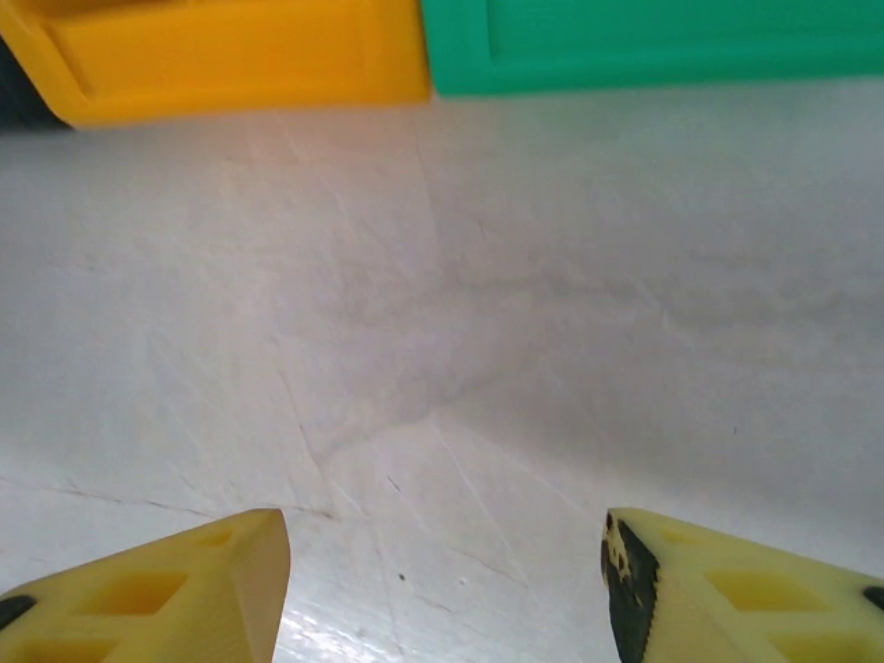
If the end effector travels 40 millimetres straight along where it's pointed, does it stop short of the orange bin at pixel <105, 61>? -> yes
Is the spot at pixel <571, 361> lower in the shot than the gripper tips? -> No.
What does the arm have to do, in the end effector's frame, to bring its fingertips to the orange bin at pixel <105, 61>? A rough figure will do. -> Move the gripper 10 centimetres to the left, 7 centimetres up and 10 centimetres forward.
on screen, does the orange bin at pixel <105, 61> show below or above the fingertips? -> In the shot, the orange bin at pixel <105, 61> is above the fingertips.
